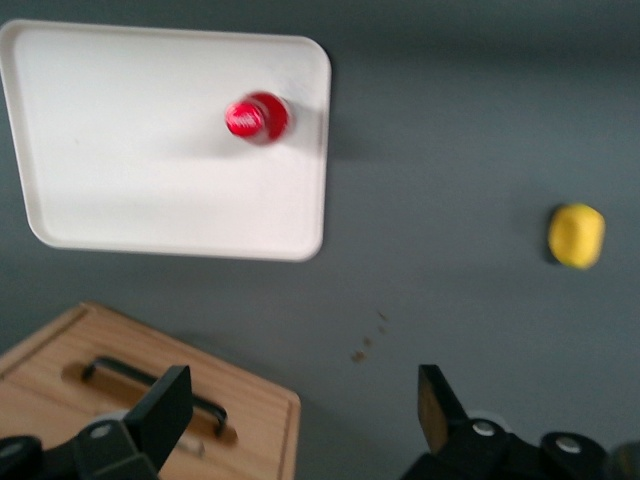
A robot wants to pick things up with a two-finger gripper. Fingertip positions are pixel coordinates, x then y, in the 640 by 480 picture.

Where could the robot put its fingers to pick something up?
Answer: [[538, 241], [605, 222]]

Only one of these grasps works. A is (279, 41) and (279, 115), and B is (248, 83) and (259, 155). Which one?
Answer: B

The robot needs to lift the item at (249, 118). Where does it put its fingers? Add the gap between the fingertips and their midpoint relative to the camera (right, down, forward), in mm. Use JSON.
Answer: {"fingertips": [[260, 84], [260, 154]], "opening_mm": 56, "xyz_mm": [-53, -100, 320]}

